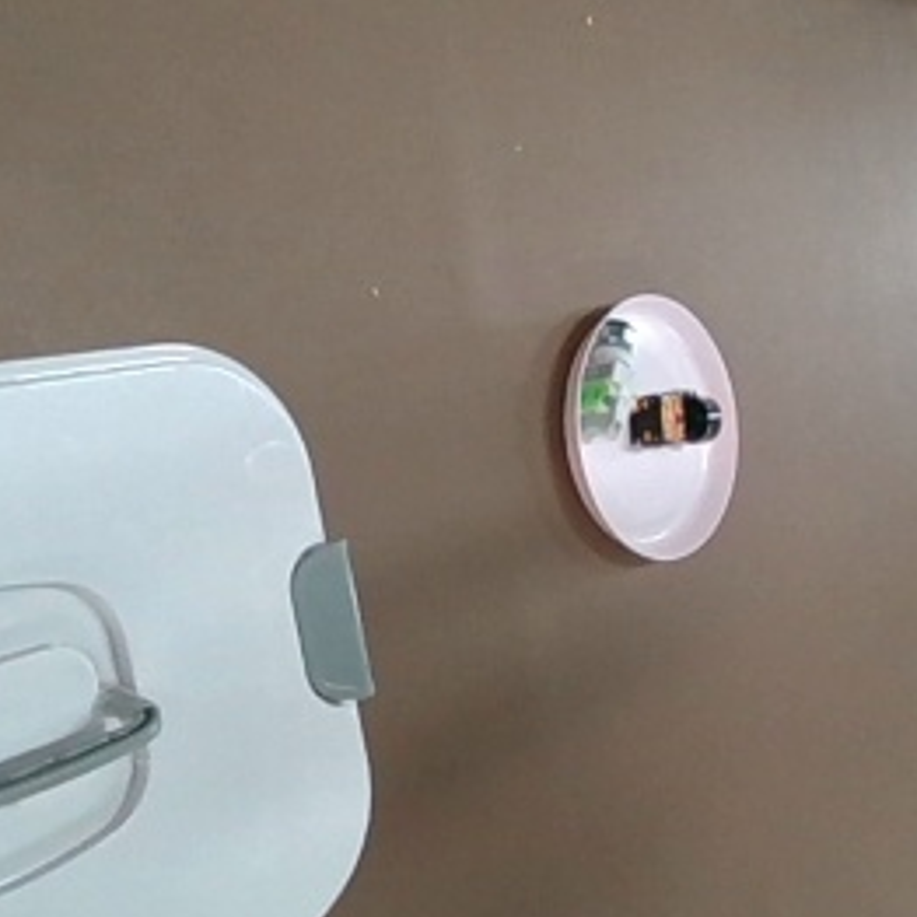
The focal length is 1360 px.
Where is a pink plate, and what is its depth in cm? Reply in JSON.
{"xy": [659, 498], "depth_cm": 95.1}
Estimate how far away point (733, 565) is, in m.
1.031
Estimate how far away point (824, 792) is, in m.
1.111
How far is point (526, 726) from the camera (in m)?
0.853
